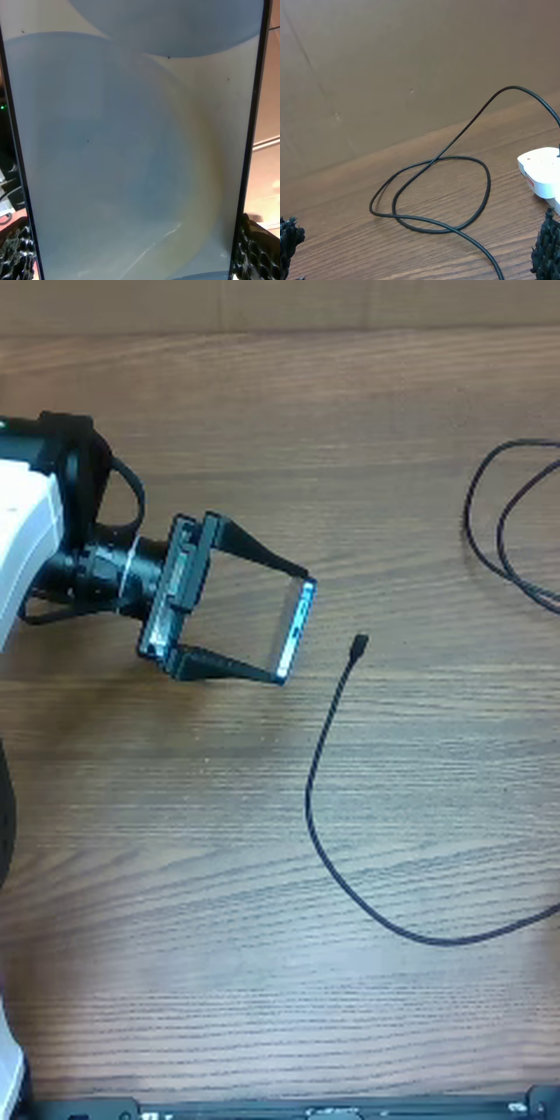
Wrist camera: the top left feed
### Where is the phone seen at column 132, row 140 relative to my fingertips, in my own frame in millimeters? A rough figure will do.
1 millimeter to the left, 38 millimeters up, 0 millimeters back.

